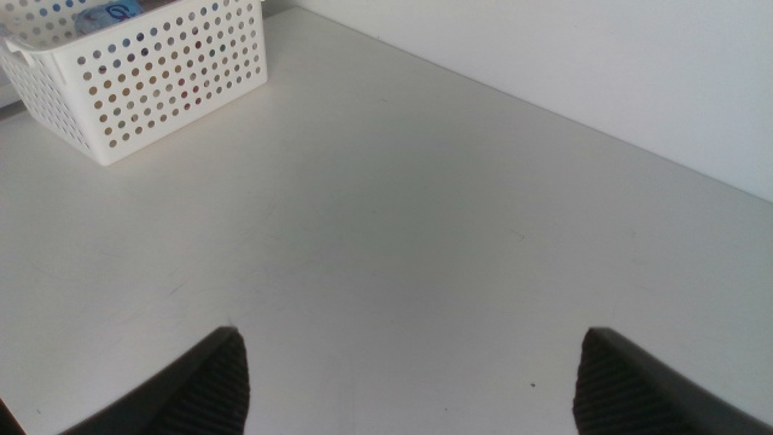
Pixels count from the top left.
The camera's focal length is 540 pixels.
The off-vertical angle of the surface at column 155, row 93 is 6°.
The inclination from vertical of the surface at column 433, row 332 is 90°.
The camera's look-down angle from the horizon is 42°.
